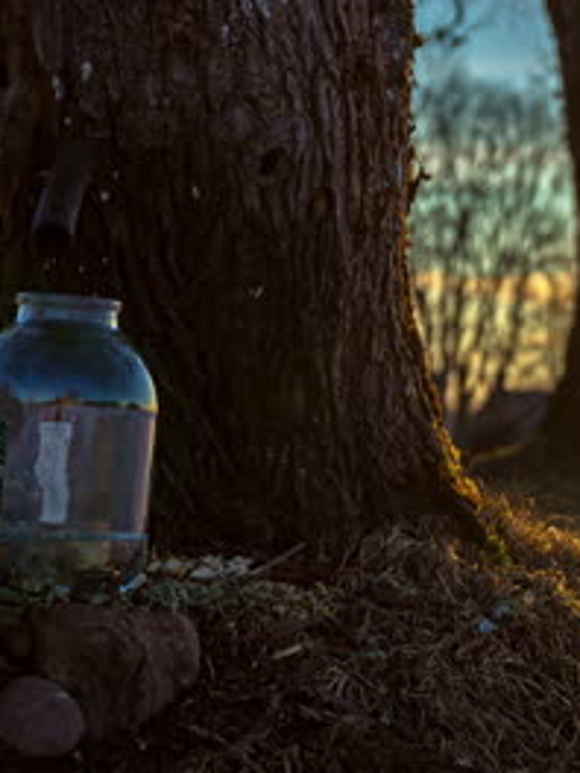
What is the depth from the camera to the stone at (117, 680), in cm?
254.5
